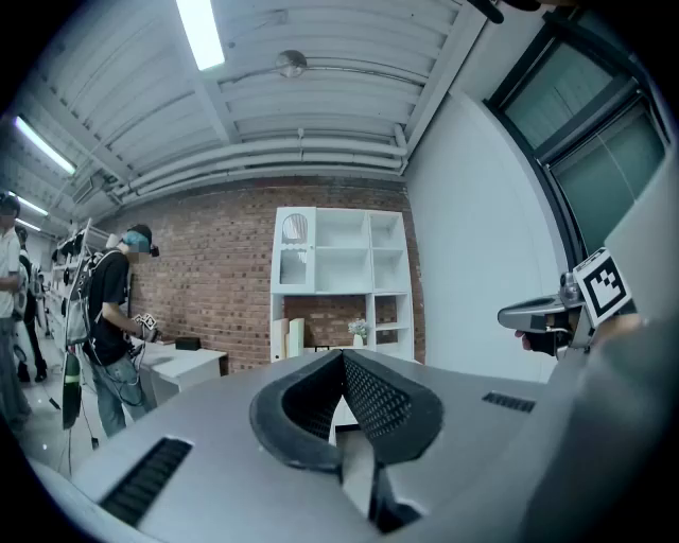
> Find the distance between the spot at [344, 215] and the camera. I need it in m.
1.27
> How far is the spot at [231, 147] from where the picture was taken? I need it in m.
1.07
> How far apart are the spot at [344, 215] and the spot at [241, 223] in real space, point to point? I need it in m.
1.02
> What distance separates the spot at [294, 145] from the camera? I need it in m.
1.17
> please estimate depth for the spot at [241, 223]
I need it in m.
1.41
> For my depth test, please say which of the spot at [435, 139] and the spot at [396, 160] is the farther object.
spot at [396, 160]
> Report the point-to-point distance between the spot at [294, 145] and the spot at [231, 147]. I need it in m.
0.59
